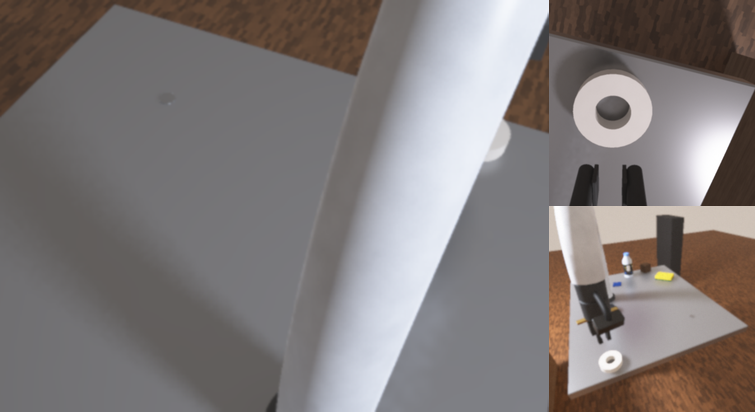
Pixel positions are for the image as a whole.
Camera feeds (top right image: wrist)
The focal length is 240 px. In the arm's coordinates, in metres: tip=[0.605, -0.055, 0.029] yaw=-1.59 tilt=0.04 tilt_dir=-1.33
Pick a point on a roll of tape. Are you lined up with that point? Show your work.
Roll of tape: at (608, 128)
Spot straight below the gripper: (610, 114)
Offset right in the image ~ -0.001 m
Offset up in the image ~ -0.006 m
Image right, in the arm's axes = (cos(yaw), sin(yaw)) = (cos(-1.59), sin(-1.59)) = (-0.019, -1.000)
Image up, in the arm's axes = (-sin(yaw), cos(yaw)) = (1.000, -0.019)
Move = offset right * image right + offset up * image up = -0.001 * (-0.019, -1.000) + (-0.006) * (1.000, -0.019) = (-0.006, 0.001) m
Target = tip + move = (0.605, -0.055) + (-0.006, 0.001) = (0.599, -0.054) m
Distance to move = sqrt((-0.006)**2 + 0.001**2) = 0.006 m
Lined up (within 0.02 m)? 0.006 < 0.02, so yes
